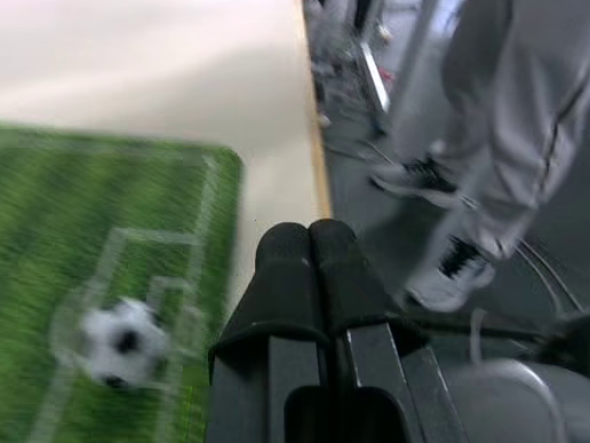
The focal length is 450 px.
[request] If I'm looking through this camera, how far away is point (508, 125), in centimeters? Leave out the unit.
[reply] 83.2
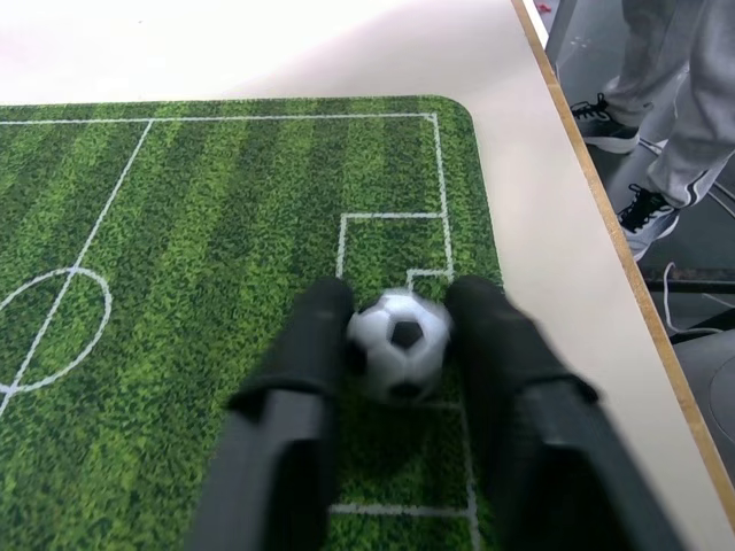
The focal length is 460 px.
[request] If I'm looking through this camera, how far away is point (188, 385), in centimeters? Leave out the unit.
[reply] 10.7
